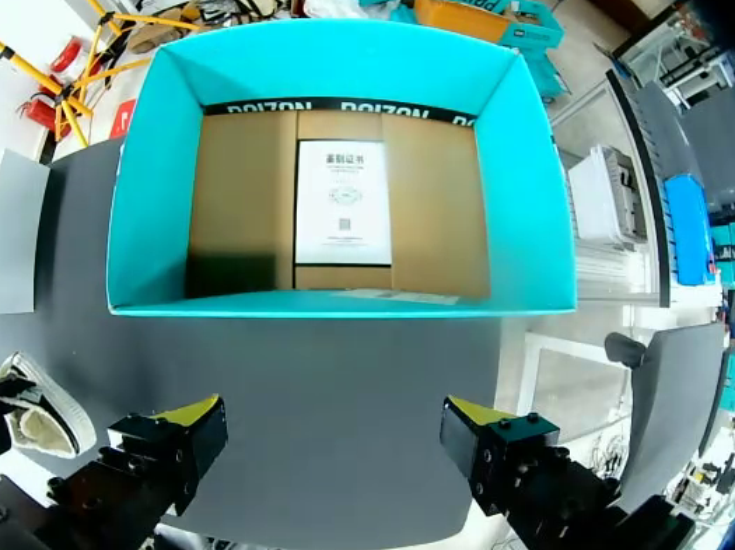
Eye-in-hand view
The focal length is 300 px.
Would you mind estimating how wide the white sheet is?
~113 mm
Which one is closer to the lens, the teal box or the white sheet, in this image?
the teal box
What is the Euclidean distance between the teal box @ (154, 178) and the white sheet @ (342, 200)?
~220 mm
